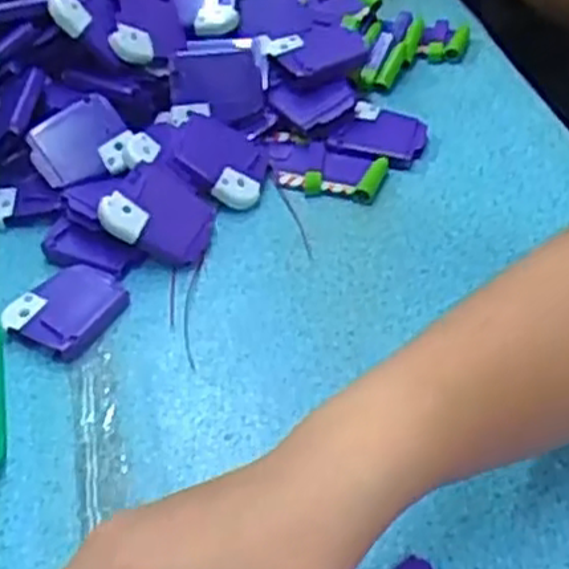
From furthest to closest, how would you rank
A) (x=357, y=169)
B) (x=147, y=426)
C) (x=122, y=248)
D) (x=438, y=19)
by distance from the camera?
(x=438, y=19), (x=357, y=169), (x=122, y=248), (x=147, y=426)

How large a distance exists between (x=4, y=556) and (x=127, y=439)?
8.0cm

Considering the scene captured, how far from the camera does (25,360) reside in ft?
1.504

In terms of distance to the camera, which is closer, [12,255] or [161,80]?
[12,255]

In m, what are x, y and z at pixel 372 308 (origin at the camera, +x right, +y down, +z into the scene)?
(0.048, 0.013, 0.488)

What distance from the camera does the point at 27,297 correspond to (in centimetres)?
47.8

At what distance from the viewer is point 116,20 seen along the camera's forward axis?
54.2 centimetres

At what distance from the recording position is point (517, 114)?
2.070 ft

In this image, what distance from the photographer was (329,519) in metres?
0.273

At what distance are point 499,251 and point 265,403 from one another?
180mm

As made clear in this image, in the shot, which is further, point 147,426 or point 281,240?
point 281,240

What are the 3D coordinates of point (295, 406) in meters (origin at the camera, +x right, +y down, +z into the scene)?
(0.005, 0.062, 0.441)

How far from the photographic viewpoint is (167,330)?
1.565ft

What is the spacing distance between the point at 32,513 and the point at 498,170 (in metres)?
0.365

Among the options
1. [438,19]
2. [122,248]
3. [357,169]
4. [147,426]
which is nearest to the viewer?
[147,426]

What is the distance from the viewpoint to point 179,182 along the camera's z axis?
52.1 centimetres

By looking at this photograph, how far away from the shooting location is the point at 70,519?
39.7 cm

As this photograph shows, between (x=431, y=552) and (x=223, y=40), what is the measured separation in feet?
1.244

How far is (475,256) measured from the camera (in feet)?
1.716

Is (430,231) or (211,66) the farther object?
(211,66)

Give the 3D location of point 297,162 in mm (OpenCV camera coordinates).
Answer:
(8, -80, 574)

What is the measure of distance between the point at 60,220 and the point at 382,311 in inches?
7.76

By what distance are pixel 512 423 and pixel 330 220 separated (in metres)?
0.231
